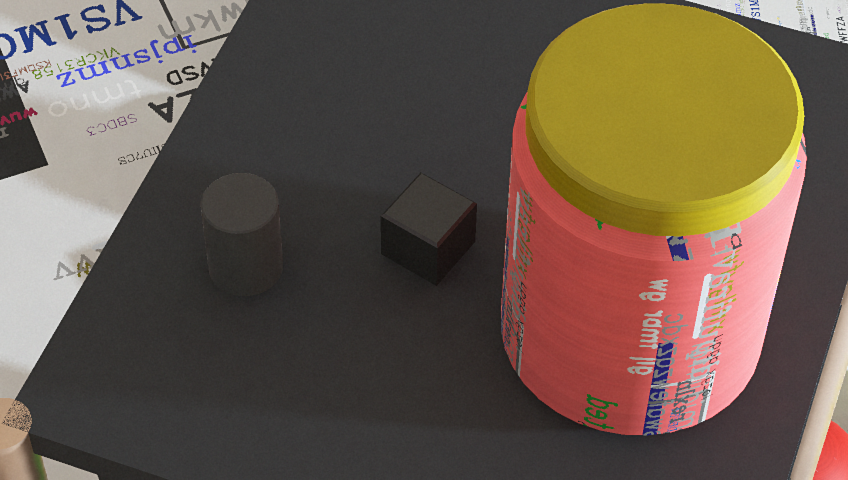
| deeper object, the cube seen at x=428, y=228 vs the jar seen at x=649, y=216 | The cube |
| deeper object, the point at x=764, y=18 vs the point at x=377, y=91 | The point at x=764, y=18 |
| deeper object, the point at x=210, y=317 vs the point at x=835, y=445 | The point at x=835, y=445 |
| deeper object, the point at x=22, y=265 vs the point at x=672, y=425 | The point at x=22, y=265 |
